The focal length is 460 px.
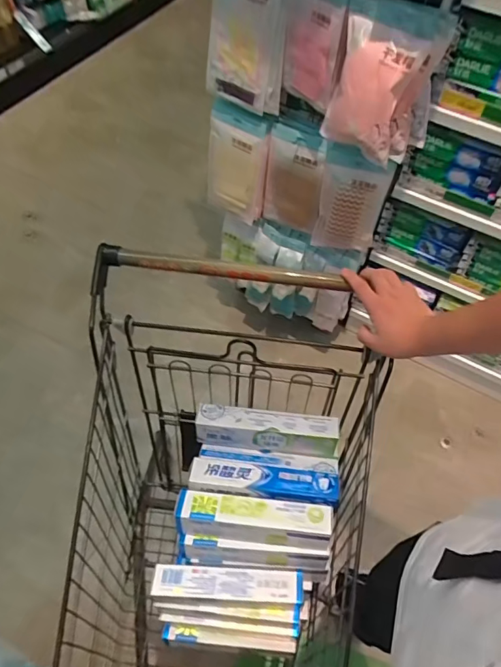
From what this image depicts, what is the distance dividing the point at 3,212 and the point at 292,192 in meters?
1.36

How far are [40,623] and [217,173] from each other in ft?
4.23

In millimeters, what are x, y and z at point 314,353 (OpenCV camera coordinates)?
(227, 71, 1629)

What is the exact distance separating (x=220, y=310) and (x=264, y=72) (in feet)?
2.81

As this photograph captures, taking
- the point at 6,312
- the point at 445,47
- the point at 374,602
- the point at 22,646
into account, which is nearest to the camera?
the point at 445,47

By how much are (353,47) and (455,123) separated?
0.32 metres

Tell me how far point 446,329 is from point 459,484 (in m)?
1.06

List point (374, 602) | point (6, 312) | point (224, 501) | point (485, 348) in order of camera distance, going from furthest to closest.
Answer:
1. point (6, 312)
2. point (374, 602)
3. point (224, 501)
4. point (485, 348)

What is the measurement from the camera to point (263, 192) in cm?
121.3

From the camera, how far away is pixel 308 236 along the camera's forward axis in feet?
4.26

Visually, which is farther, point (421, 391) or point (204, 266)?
point (421, 391)

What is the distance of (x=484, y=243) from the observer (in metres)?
1.19

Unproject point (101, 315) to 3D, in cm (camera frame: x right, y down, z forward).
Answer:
(-22.6, -2.7, 71.5)

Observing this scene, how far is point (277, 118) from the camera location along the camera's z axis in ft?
3.49

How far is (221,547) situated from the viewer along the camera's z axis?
0.69 m

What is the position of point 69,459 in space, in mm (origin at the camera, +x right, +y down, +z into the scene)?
(-530, 370, 1382)

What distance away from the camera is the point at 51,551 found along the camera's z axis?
1282mm

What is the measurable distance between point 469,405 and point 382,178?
862 millimetres

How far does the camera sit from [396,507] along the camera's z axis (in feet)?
4.47

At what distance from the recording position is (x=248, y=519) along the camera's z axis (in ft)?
2.15

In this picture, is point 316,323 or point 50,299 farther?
point 50,299

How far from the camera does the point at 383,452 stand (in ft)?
4.80

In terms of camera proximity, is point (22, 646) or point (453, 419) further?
point (453, 419)
